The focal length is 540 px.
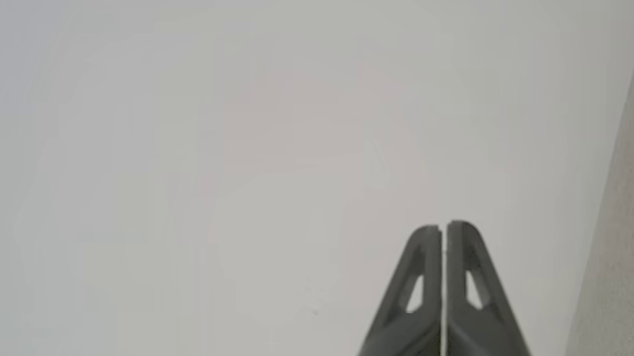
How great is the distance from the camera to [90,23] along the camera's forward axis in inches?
22.45

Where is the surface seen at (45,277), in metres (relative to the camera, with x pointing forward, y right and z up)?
(0.687, -0.301, -0.113)

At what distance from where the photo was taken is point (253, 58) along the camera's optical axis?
552mm

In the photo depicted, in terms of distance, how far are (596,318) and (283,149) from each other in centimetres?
34.4

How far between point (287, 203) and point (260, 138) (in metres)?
0.076

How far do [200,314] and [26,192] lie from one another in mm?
226

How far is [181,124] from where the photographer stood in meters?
0.589

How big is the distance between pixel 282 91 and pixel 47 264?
34.2 centimetres

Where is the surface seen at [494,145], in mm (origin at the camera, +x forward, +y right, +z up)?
(565, 189, 37)

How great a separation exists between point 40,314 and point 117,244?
134 mm

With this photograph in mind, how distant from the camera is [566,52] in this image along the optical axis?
529 mm

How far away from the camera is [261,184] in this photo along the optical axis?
60.3 cm

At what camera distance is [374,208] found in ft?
1.962

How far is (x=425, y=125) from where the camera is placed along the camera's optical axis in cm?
55.7

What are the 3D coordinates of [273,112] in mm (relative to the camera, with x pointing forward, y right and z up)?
(570, -41, 66)

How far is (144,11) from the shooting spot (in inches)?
21.81

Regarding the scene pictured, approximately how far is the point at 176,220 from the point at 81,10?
226 millimetres

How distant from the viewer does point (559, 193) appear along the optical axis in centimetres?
58.9
